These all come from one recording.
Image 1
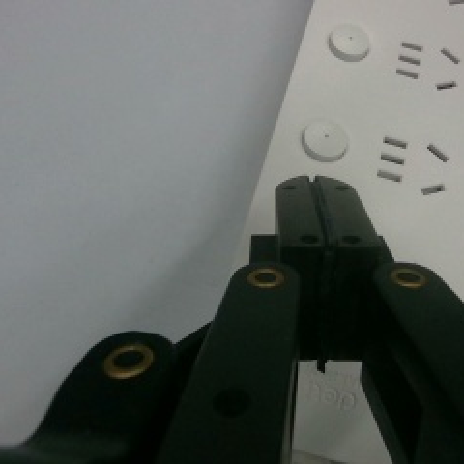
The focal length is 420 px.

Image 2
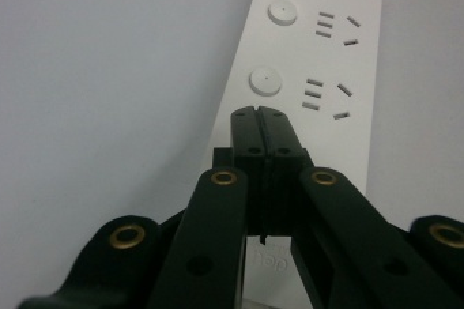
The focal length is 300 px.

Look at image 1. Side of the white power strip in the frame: right.
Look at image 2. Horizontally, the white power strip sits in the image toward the right.
